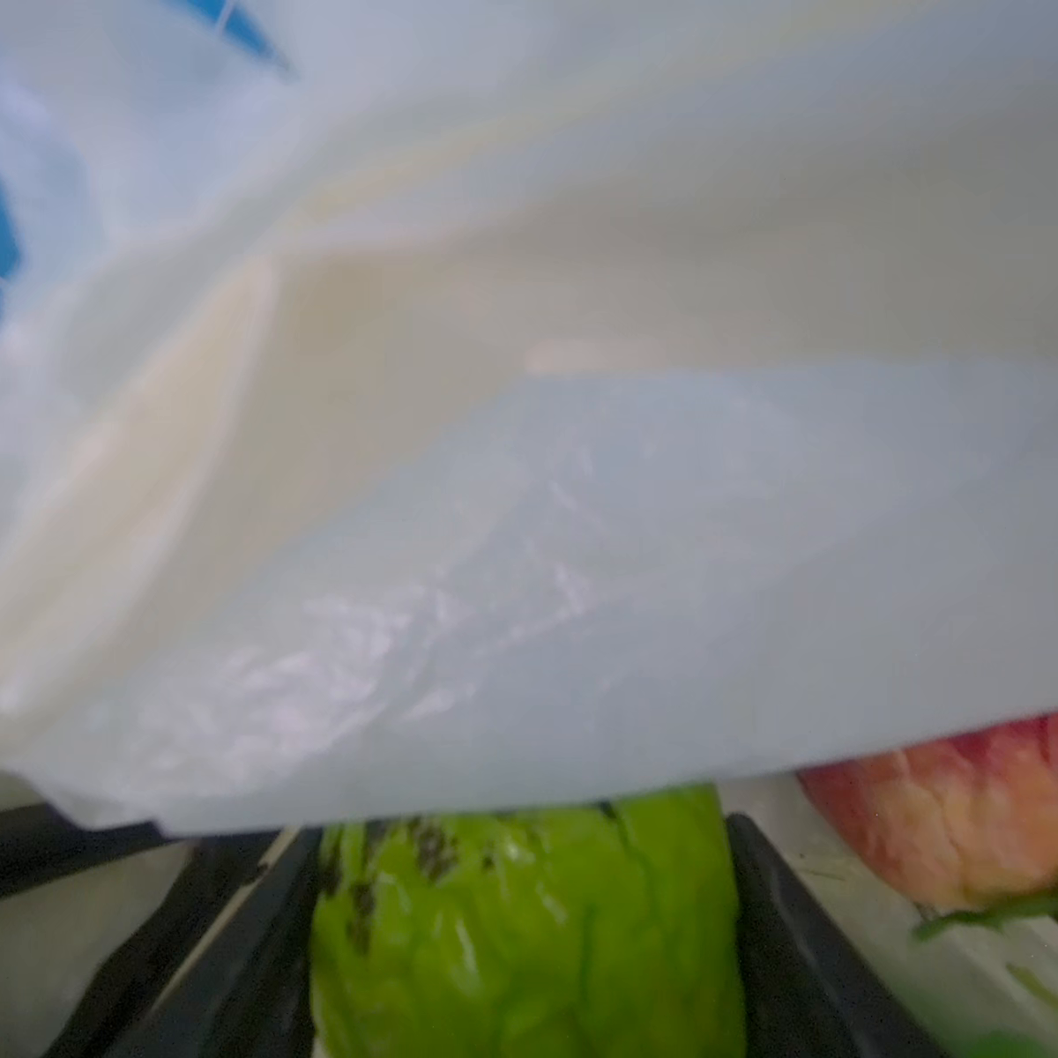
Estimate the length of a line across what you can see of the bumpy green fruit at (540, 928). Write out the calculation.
True size ~ 5.5 cm
Opposite edges: (312, 937), (735, 921)
Size in pixels = sqrt((735 - 312)**2 + (937 - 921)**2) = 423 px
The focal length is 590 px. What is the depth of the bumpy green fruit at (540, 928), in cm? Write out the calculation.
Distance = focal length * true size / size in pixels = 590 * 5.5 / 423 = 7.7 cm
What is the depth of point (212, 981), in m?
0.07
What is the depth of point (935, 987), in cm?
11.9
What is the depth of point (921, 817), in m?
0.11
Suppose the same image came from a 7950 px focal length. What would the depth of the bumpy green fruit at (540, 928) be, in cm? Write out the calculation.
Distance = focal length * true size / size in pixels = 7950 * 5.5 / 423 = 103.4 cm
